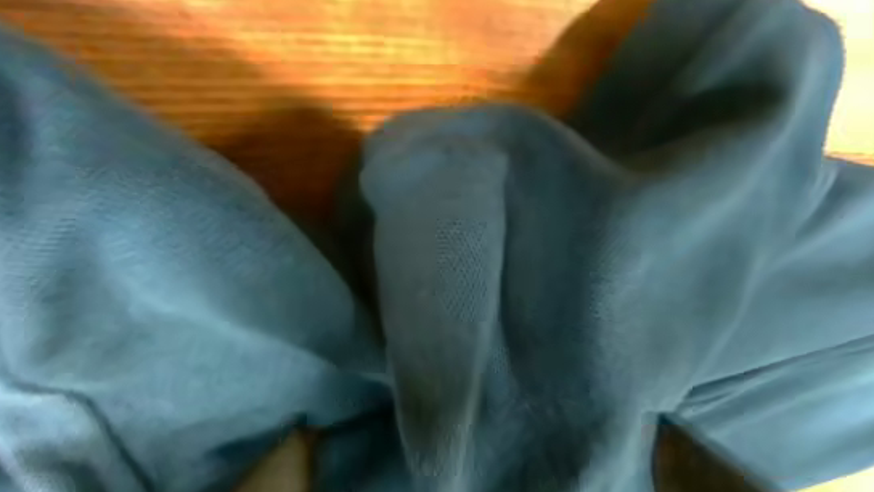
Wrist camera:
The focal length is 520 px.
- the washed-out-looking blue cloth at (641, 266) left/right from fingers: Right by 39 mm
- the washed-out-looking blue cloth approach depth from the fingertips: 46 mm
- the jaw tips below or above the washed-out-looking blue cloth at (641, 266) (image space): Below
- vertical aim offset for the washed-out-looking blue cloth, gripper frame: Up by 11 mm
